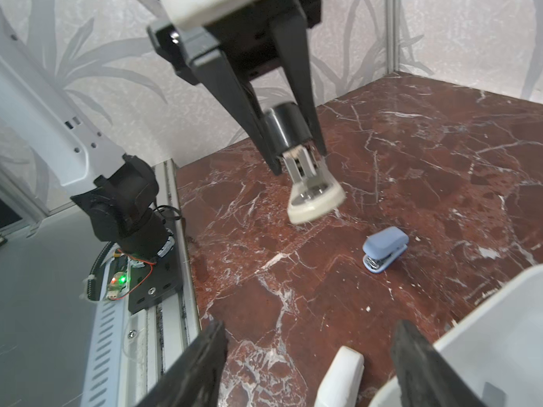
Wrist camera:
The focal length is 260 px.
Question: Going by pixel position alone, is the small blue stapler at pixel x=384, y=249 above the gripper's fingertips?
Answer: Yes.

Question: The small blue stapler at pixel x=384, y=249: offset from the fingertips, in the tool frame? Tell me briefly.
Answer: Go 95 mm right, 118 mm down and 179 mm forward.

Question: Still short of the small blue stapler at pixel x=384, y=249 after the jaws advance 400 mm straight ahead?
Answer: No

